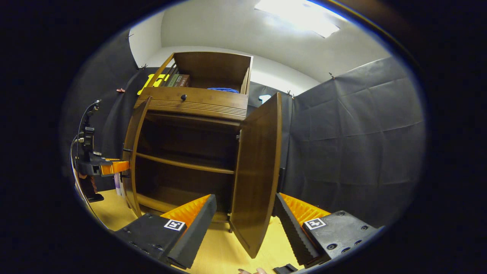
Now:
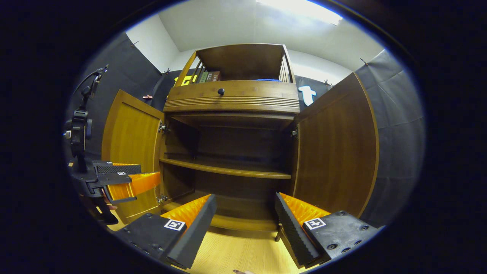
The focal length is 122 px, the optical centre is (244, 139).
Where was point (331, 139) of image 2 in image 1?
[256, 142]
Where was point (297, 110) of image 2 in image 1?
[243, 118]
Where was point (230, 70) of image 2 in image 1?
[199, 75]
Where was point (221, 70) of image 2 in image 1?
[191, 73]
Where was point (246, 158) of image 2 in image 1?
[200, 156]
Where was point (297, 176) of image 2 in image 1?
[237, 172]
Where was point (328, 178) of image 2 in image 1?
[253, 171]
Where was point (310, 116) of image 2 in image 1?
[248, 124]
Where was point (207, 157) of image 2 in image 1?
[167, 153]
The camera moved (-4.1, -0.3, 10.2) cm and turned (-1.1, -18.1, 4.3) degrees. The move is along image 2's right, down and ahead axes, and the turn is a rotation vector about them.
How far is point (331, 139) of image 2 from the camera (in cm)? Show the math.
Match in image 1: (256, 142)
Lens distortion: too large to triangulate
Estimated depth ≈ 19.7 cm
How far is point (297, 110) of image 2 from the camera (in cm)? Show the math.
Match in image 1: (243, 118)
Lens distortion: too large to triangulate
Estimated depth ≈ 38.3 cm
